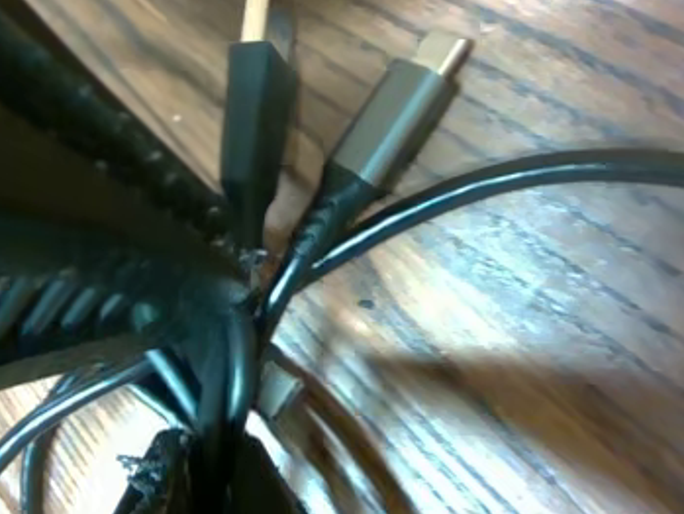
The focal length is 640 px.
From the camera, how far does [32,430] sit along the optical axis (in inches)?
5.61

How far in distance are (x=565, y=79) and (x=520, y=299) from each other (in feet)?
0.114

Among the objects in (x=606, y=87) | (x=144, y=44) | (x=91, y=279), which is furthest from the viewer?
(x=144, y=44)

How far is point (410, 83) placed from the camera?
0.105 m

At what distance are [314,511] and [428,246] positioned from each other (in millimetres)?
57

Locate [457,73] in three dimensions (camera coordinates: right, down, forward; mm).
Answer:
(19, -30, 109)

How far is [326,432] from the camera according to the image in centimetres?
12.5

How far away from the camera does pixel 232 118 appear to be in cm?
10.7

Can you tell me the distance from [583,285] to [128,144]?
72mm

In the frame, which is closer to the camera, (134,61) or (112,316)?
(112,316)

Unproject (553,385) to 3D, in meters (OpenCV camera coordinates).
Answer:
(0.033, 0.020, 0.109)

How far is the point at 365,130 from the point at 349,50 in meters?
0.019

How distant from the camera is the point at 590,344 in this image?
106 millimetres

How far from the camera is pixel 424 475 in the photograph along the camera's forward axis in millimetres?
119

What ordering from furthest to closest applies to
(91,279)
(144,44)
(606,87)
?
(144,44) > (606,87) > (91,279)

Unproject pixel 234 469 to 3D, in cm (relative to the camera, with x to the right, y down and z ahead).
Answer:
(-1.3, 2.6, 7.9)

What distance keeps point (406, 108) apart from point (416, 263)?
2.7cm

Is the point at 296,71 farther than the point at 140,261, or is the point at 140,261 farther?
the point at 296,71

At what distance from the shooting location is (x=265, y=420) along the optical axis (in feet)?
0.419

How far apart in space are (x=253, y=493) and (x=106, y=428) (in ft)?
0.295

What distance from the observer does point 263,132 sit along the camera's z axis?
0.107 meters

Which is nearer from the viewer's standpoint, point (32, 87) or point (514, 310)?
point (32, 87)

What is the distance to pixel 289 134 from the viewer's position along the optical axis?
4.81 inches
